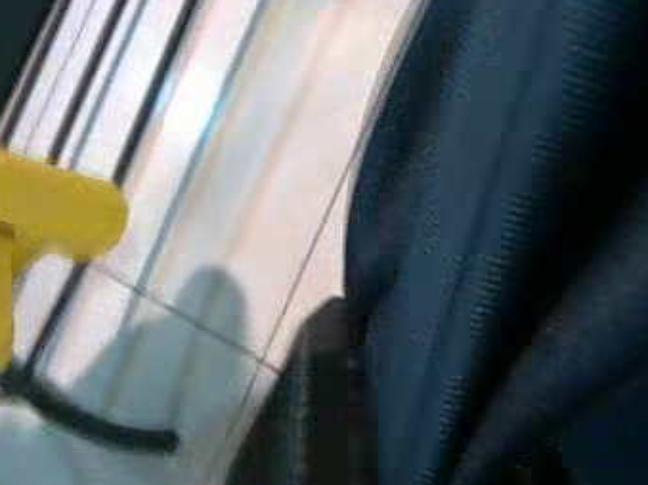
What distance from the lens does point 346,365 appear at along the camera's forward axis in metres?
0.076

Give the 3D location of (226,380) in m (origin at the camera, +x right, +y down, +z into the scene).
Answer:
(-0.115, 0.162, 0.910)

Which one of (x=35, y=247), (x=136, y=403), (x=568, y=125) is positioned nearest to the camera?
(x=568, y=125)

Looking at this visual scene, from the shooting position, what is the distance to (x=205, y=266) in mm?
958

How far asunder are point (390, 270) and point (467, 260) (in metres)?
0.023

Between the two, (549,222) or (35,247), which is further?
(35,247)

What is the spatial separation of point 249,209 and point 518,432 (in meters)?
0.888

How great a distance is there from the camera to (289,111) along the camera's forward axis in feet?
3.095

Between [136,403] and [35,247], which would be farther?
[136,403]

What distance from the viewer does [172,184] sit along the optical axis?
1012 millimetres

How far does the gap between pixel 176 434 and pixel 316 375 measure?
2.952 feet

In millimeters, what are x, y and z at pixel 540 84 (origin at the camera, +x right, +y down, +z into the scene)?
(17, -12, 61)

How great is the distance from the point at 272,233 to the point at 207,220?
0.102m

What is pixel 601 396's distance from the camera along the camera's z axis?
0.063m

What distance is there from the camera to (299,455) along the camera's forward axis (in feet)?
0.215

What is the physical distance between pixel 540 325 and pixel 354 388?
0.019 m

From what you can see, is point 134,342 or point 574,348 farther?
point 134,342

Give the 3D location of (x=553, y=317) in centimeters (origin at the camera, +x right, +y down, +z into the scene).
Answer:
(1.9, 0.6, 6.3)

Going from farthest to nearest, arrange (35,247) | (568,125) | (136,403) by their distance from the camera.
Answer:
1. (136,403)
2. (35,247)
3. (568,125)

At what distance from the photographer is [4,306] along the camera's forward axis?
73.5 cm

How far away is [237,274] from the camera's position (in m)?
0.931

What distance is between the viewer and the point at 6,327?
0.729m

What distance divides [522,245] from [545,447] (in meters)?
0.017
